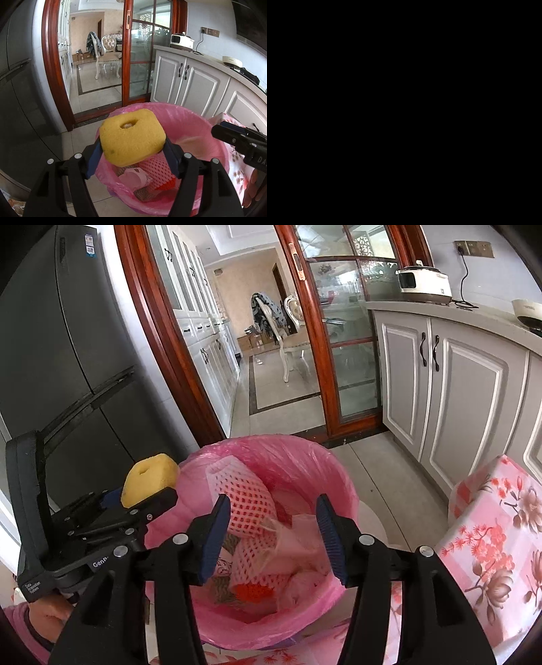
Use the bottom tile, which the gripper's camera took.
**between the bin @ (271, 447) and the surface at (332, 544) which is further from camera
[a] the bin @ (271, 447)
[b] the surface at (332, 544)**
[a]

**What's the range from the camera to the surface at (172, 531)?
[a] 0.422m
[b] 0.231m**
[b]

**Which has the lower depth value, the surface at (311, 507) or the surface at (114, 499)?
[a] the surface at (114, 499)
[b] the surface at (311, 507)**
[a]

